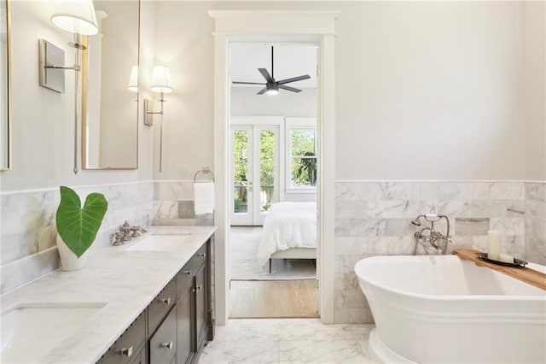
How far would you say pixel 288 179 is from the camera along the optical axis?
621cm

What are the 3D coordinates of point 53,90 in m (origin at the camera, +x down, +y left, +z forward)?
(-0.42, 1.01, 1.30)

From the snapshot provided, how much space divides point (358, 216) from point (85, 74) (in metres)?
2.13

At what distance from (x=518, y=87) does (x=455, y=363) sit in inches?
88.6

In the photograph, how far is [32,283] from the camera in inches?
44.2

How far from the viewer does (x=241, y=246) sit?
466 centimetres

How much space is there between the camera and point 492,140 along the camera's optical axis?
2.42m

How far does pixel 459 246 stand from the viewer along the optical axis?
244 centimetres

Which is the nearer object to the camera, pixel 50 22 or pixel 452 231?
pixel 50 22

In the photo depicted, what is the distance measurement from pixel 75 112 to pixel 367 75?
2090 mm

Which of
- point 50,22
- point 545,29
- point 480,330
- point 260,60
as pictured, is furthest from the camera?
point 260,60

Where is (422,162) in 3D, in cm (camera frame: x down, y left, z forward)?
(-16, -128, 241)

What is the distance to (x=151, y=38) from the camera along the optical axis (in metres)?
2.28

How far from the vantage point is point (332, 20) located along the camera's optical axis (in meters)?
2.31

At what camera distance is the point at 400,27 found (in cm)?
236

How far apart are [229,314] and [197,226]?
87cm

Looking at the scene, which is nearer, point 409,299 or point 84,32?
point 84,32

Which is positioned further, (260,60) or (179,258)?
(260,60)

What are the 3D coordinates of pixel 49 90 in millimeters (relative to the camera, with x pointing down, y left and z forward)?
(-419, 1020, 1290)

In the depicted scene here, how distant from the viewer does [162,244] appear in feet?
6.42

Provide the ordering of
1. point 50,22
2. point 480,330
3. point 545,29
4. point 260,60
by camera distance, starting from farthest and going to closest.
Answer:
point 260,60 > point 545,29 > point 480,330 > point 50,22

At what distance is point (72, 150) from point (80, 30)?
0.59 m

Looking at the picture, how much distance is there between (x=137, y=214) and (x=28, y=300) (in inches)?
45.6
